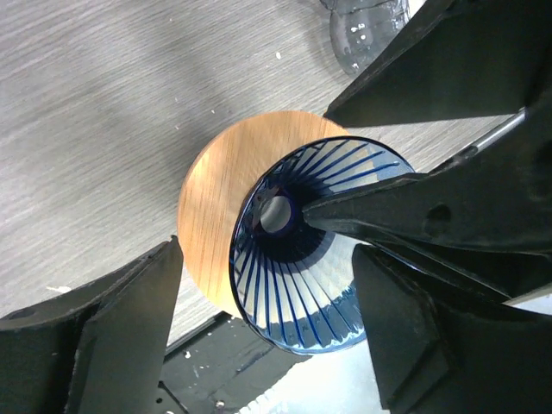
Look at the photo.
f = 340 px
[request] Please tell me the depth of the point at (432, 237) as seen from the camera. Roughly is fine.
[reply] Around 3 inches.
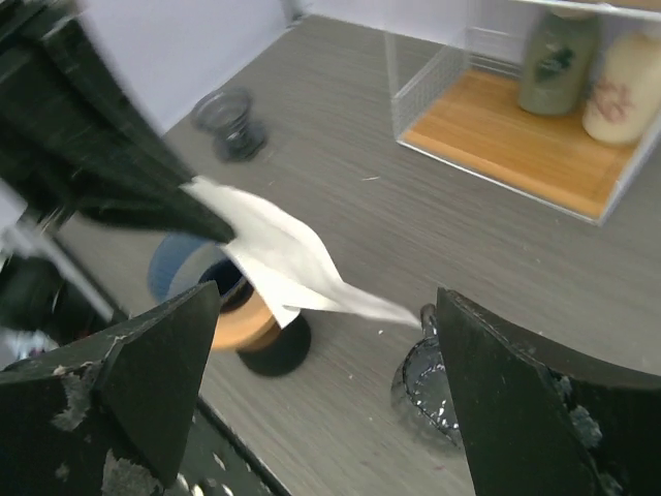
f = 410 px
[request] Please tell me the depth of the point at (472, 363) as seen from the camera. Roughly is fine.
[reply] Around 4 inches.
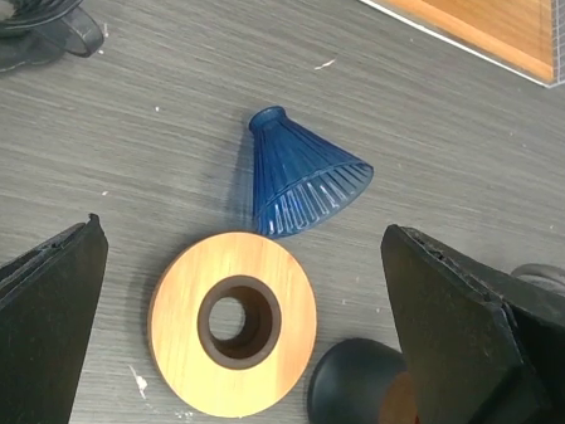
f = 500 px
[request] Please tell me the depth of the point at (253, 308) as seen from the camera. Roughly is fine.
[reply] Around 14 inches.
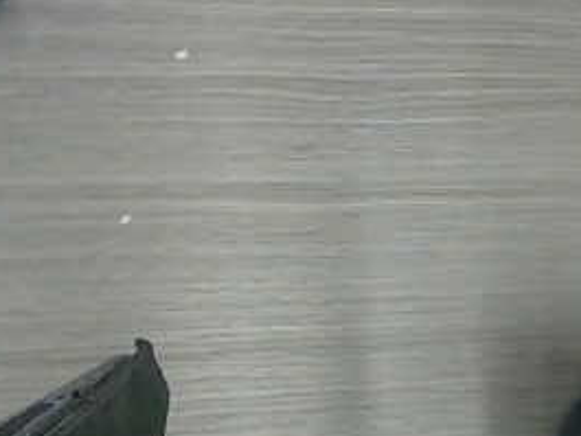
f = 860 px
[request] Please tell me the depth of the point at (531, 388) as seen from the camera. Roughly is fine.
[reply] Around 14 inches.
